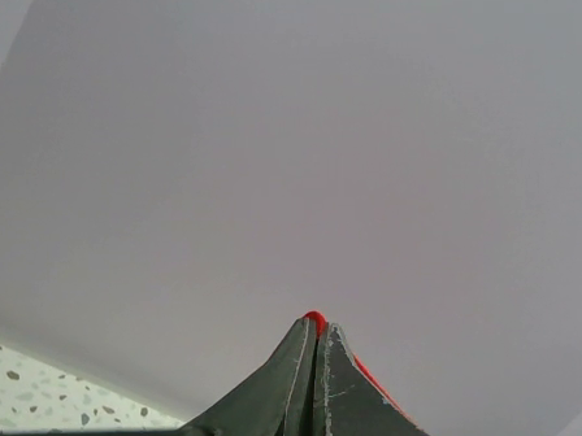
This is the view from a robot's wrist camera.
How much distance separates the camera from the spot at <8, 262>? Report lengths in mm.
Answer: 806 mm
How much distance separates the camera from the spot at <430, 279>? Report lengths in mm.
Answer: 836 mm
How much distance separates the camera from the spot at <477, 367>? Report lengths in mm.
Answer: 919 mm
